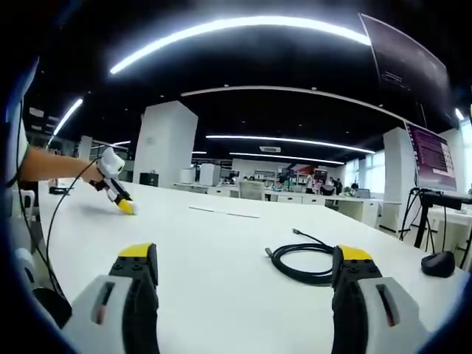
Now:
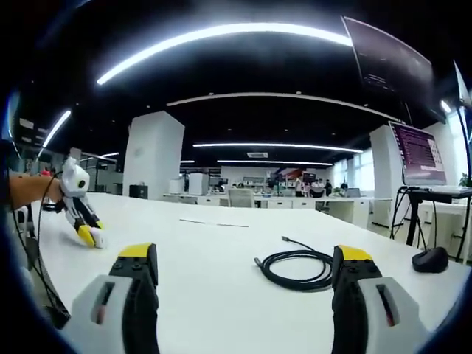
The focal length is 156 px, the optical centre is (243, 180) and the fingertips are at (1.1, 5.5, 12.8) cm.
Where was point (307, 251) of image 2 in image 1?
[319, 245]
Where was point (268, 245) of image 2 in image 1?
[279, 237]
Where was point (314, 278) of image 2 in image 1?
[326, 272]
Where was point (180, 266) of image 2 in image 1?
[187, 253]
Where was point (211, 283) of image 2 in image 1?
[218, 271]
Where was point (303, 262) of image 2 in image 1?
[314, 255]
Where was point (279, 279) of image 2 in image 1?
[290, 271]
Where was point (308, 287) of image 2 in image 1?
[319, 281]
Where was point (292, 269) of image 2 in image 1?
[303, 262]
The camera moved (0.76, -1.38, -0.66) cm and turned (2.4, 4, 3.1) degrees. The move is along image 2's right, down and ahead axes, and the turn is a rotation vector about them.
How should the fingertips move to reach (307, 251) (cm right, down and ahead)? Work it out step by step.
Same point in image 1: (319, 245)
Lens distortion: too large to triangulate
Estimated depth ≈ 29.0 cm
Right of the camera ≈ 13.8 cm
Down from the camera ≈ 15.4 cm
From the fingertips = (right, down, depth) − fingertips = (13.8, 15.4, 29.0) − (1.1, 5.5, 12.8) = (12.7, 9.9, 16.2) cm
Between the fingers? no
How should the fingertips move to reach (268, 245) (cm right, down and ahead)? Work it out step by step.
Same point in image 1: (279, 237)
Lens distortion: small
With the camera's turn undone = (279, 237) rotated by (-2.4, -4, -3.1) degrees = (271, 242)
Disparity in x = 271 − 268 = 3 px, too small to triangulate
Estimated depth ≈ 36.7 cm
Right of the camera ≈ 6.3 cm
Down from the camera ≈ 16.6 cm
From the fingertips = (right, down, depth) − fingertips = (6.3, 16.6, 36.7) − (1.1, 5.5, 12.8) = (5.2, 11.1, 23.9) cm
Between the fingers? no
